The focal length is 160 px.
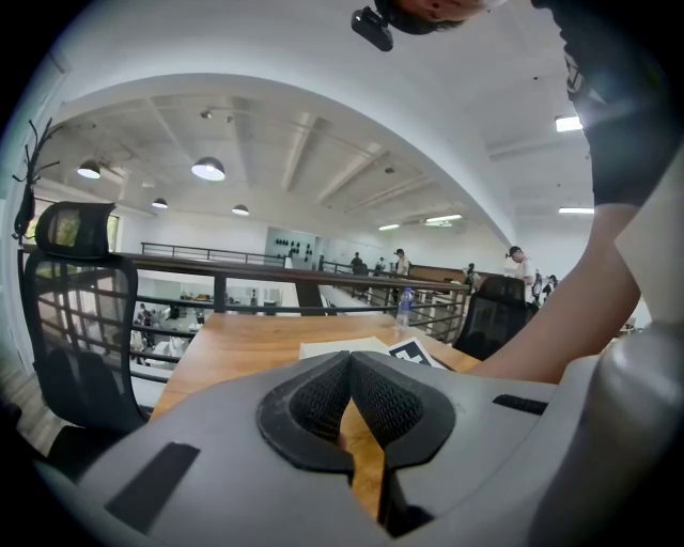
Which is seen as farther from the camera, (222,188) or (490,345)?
(222,188)

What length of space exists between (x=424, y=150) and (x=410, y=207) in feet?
14.425

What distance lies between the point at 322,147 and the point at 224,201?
12.491 ft

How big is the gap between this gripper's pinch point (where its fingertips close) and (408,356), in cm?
16.8

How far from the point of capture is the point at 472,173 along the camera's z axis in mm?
1770

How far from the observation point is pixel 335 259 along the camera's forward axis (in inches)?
243.84

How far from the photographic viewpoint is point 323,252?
6.320 meters

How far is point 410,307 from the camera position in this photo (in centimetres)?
83.0

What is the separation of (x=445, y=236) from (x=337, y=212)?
417.6 centimetres

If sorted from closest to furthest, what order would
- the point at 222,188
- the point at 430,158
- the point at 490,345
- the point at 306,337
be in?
the point at 306,337 → the point at 490,345 → the point at 430,158 → the point at 222,188

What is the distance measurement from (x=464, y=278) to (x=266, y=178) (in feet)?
24.261

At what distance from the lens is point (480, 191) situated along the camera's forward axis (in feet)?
6.174

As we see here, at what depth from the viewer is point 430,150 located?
126.7cm

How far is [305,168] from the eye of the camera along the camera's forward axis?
13.902 ft

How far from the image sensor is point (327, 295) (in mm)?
5671

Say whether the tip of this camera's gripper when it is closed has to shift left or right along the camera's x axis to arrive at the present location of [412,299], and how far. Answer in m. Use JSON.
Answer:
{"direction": "right", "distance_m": 0.341}

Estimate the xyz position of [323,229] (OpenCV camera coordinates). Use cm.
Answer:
(-93.5, -169.6, 612.7)

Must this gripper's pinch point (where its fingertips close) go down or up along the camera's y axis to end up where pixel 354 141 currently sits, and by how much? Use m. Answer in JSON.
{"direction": "up", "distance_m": 2.823}

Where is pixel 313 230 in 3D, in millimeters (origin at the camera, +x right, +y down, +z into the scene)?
(-1287, -1625, 5993)

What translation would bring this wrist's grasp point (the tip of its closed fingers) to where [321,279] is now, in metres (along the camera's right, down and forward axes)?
(-0.167, -0.011, 0.864)

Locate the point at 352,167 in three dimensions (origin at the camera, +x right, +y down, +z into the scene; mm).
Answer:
(129, -2816, 3852)

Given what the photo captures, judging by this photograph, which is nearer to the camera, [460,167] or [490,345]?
[490,345]

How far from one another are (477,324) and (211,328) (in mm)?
1542

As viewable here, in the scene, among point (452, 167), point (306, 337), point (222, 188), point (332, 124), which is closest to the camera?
point (306, 337)

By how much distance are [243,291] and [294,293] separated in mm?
2561

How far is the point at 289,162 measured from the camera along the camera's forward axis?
3971 mm

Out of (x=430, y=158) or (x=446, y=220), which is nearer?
(x=430, y=158)
